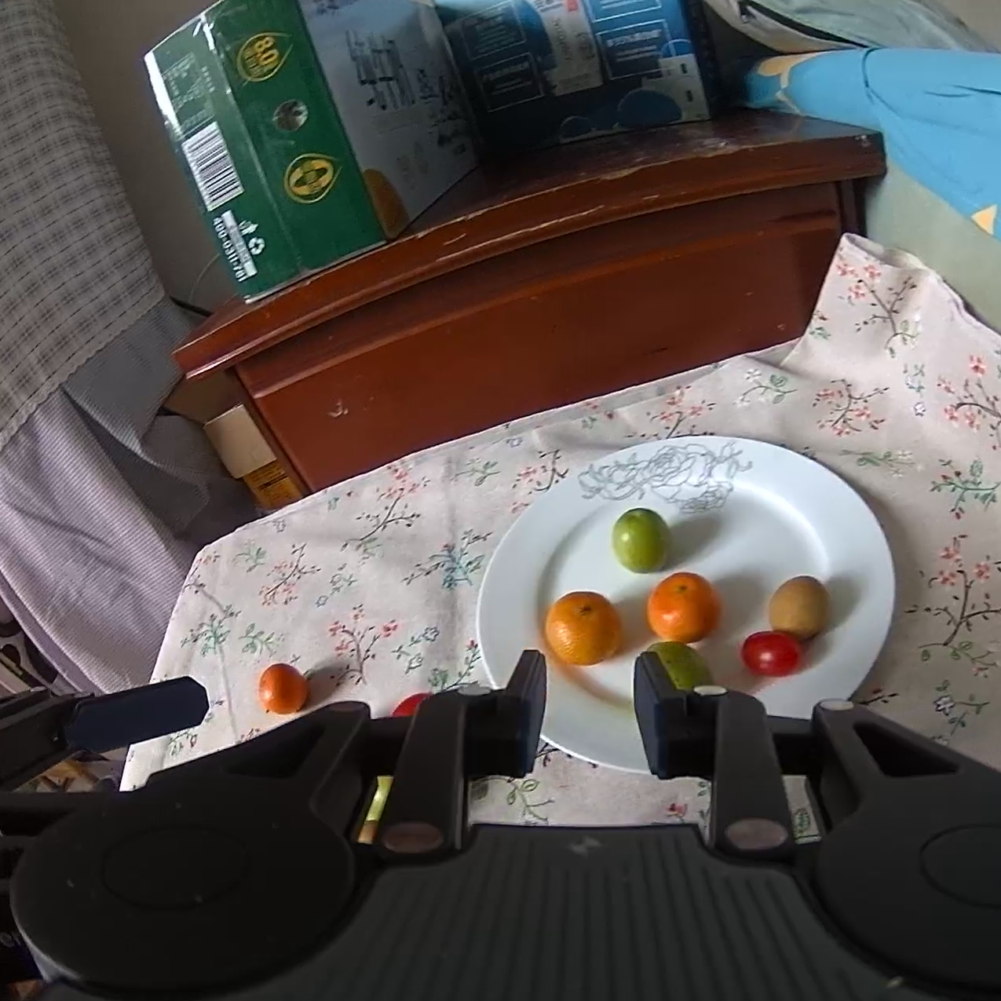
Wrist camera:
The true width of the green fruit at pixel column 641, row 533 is 2.8 centimetres.
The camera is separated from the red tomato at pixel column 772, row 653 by 22.9 centimetres.
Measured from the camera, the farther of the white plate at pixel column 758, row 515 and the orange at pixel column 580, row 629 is the white plate.
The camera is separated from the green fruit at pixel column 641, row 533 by 28.2 centimetres.
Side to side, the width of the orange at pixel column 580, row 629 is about 3.5 centimetres.
